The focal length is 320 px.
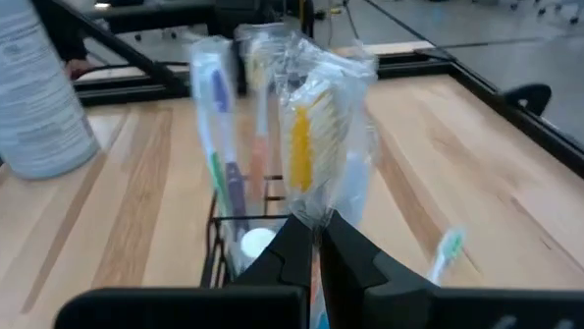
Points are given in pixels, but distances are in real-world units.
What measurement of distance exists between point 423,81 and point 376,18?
3.70 m

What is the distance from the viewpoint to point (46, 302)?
27.0 cm

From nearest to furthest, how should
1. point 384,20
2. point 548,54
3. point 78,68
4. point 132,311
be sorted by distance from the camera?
point 132,311 → point 78,68 → point 548,54 → point 384,20

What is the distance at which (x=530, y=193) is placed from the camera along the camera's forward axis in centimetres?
36.1

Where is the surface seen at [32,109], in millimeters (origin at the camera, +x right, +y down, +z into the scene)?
(-294, -62, 352)

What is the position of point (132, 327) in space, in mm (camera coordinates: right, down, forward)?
(-18, 18, 34)

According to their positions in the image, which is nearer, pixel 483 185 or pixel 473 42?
pixel 483 185

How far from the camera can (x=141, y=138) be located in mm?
466

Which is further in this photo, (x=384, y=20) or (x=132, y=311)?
(x=384, y=20)

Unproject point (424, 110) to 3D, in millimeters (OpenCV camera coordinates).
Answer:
(209, -85, 509)

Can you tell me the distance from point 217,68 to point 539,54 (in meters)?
3.66

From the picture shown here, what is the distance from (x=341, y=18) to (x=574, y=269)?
13.292 feet

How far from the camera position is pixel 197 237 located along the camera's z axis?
0.32m

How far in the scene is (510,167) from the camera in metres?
0.40

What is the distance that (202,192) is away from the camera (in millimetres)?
374

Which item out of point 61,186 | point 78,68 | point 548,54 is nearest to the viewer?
point 61,186

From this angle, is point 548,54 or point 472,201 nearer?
point 472,201

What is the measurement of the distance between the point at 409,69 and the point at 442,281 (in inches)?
17.13

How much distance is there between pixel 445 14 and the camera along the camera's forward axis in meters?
3.90

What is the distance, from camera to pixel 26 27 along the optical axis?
0.33 m

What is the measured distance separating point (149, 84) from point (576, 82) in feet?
10.24

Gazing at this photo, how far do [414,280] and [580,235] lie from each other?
36.7 centimetres

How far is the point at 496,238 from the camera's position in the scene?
1.035 feet
